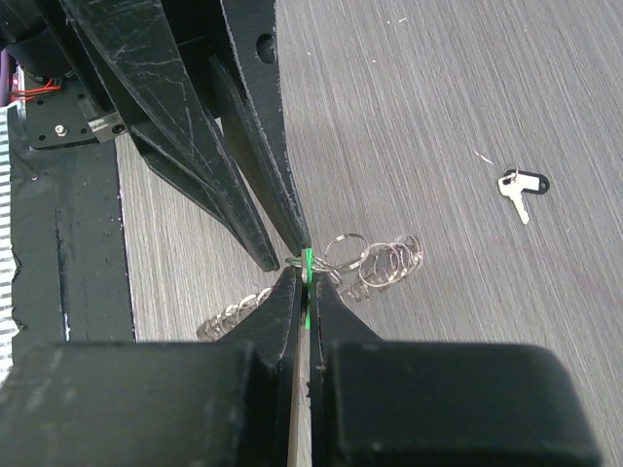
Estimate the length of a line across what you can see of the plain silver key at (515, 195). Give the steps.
Physical span ~ 5.1 cm
Edge pixels: (509, 175), (525, 222)
Span in the image = sqrt((525 - 509)**2 + (222 - 175)**2) = 50 px
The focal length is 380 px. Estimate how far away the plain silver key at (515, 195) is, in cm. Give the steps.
Distance = focal length * physical span / span in the image = 380 * 5.1 / 50 = 38.8 cm
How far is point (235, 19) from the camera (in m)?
0.116
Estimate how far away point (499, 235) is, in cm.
38.0
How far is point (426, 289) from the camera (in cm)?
36.4
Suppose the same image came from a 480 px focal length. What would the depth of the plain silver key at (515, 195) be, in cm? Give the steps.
Distance = focal length * physical span / span in the image = 480 * 5.1 / 50 = 49.0 cm
